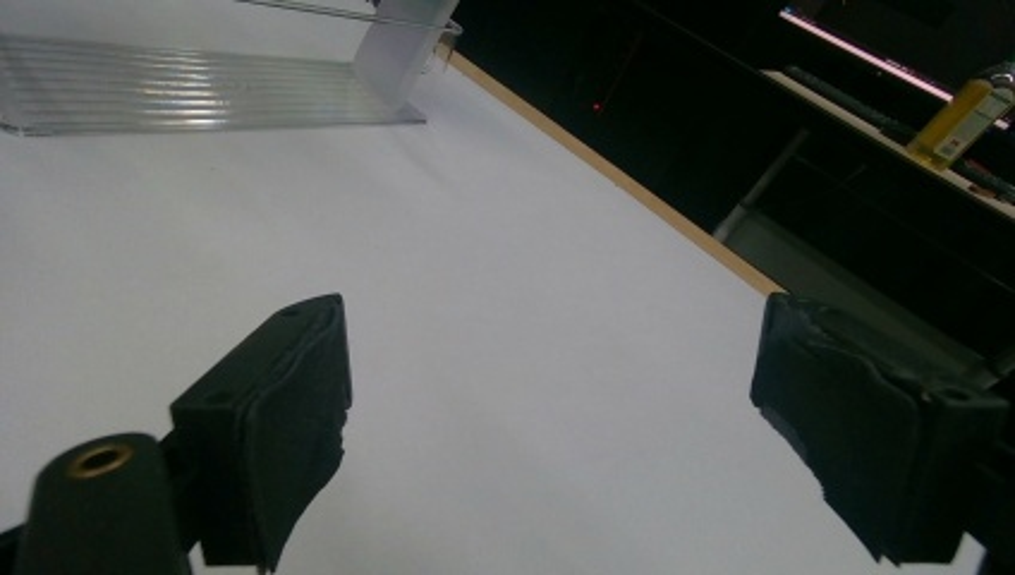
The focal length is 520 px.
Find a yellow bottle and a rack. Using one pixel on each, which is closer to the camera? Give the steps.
Yellow bottle: at (958, 118), depth ≈ 98.1 cm
Rack: at (180, 82), depth ≈ 30.6 cm
Depths: 30.6 < 98.1
Closer to the camera: rack
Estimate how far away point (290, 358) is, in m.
0.072
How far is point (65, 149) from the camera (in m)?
0.231
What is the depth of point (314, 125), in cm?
33.2
